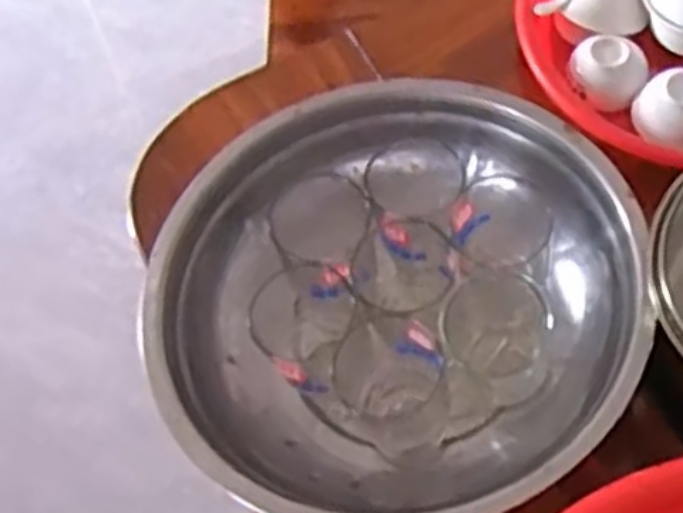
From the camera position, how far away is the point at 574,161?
1.715ft

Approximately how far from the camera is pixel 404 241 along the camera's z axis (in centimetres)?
51.6

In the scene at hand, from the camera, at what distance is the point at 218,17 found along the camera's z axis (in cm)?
180.2

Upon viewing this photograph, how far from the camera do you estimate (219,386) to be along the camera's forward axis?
0.547 meters

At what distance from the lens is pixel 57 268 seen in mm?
1559

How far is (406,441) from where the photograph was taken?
1.673ft

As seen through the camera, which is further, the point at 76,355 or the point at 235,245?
the point at 76,355

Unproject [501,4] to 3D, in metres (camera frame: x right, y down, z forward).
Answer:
(0.113, -0.176, 0.669)

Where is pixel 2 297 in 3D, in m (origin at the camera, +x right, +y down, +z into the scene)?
(-0.509, 0.062, 1.548)

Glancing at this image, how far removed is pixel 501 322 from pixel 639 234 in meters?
0.096

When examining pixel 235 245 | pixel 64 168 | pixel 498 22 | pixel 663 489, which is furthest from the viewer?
pixel 64 168

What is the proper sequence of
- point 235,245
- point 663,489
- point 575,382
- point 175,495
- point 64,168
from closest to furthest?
point 663,489 < point 575,382 < point 235,245 < point 175,495 < point 64,168

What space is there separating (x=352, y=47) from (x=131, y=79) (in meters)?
1.114

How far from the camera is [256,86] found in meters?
0.677

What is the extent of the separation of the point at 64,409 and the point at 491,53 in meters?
0.933

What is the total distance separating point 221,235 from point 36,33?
1426mm

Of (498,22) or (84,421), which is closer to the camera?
(498,22)

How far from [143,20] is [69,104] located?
0.220m

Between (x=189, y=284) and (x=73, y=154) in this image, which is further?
(x=73, y=154)

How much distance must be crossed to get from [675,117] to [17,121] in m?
1.383

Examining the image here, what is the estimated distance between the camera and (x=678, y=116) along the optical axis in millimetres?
572

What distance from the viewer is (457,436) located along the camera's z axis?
526 mm

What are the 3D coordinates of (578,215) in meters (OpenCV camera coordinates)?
(0.132, -0.023, 0.528)
